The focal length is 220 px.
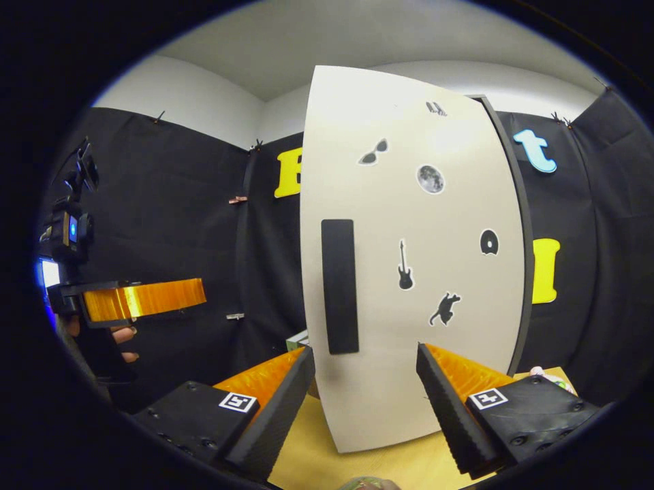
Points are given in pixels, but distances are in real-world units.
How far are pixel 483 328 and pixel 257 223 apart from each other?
1158 mm

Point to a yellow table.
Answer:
(312, 463)

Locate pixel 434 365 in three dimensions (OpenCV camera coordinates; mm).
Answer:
(59, 80, 97)

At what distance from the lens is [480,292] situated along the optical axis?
0.803 ft

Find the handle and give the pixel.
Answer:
(339, 286)

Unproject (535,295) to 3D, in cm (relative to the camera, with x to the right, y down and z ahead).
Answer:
(83.6, 23.2, 55.9)

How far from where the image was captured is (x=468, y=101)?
0.922ft

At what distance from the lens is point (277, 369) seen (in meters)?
0.108

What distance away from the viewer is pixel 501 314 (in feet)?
0.800

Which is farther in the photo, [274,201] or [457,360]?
[274,201]

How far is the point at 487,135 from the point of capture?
10.71 inches

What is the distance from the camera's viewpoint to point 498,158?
267 millimetres

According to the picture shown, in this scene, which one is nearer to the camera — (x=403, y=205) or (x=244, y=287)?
(x=403, y=205)

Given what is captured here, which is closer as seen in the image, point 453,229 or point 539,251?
point 453,229

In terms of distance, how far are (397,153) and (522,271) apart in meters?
0.295

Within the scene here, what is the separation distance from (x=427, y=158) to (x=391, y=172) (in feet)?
0.220

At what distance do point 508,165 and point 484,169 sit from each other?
0.246ft

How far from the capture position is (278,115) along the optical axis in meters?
1.324

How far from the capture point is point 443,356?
0.105 m
